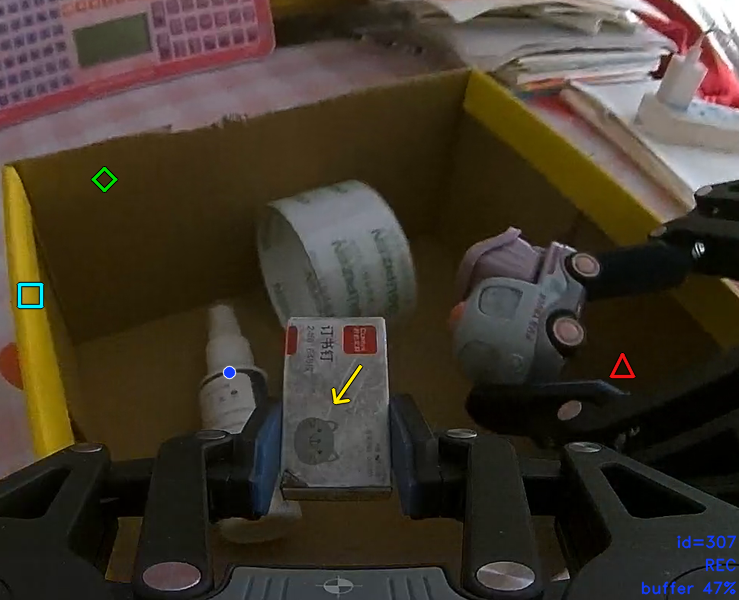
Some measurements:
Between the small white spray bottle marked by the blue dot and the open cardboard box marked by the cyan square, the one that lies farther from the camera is the small white spray bottle.
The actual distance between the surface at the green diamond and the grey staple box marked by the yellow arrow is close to 0.146 m.
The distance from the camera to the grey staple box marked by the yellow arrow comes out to 0.151 m.
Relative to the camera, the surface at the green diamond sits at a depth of 0.219 m.
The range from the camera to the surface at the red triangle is 0.251 m.
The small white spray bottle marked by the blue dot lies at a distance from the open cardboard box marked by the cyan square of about 0.101 m.
